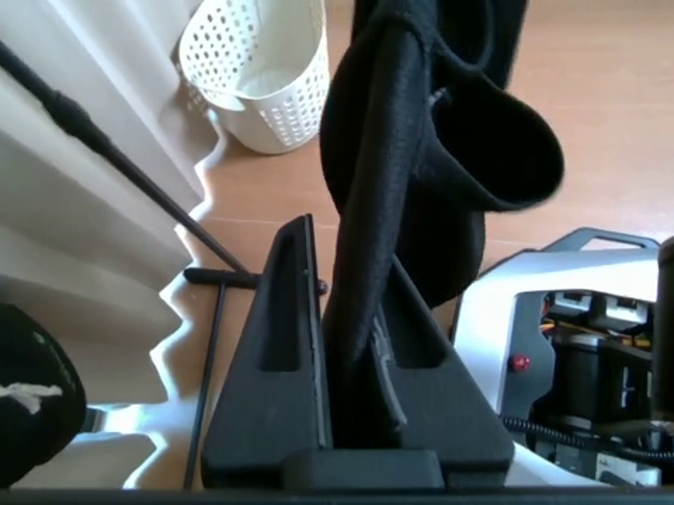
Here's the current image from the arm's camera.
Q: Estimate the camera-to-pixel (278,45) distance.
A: 51.1 inches.
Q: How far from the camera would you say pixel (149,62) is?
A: 37.2 inches.
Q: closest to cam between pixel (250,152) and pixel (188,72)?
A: Pixel (188,72).
